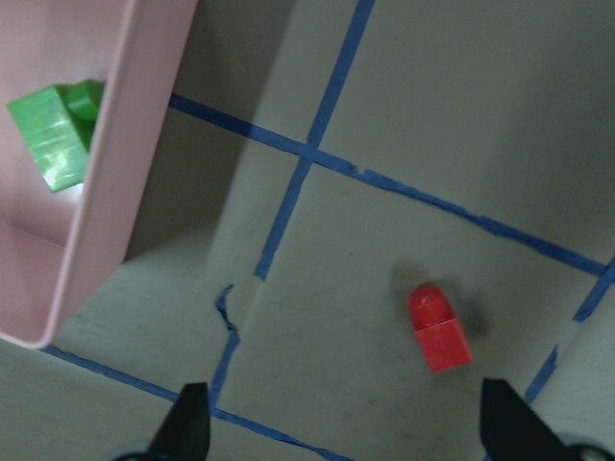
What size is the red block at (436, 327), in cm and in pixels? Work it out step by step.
Actual size ≈ 5.9 cm
Edge pixels: (420, 288), (453, 366)
Apparent size = √((453 − 420)² + (366 − 288)²) = 85 px
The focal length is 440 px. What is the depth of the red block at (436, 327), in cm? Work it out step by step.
Depth = focal length × actual size ÷ apparent size = 440 × 5.9 ÷ 85 = 30.5 cm
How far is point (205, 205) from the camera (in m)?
0.33
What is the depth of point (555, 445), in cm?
11.1
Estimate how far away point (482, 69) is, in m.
0.29
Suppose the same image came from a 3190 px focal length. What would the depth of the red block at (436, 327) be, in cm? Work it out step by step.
Depth = focal length × actual size ÷ apparent size = 3190 × 5.9 ÷ 85 = 221.4 cm
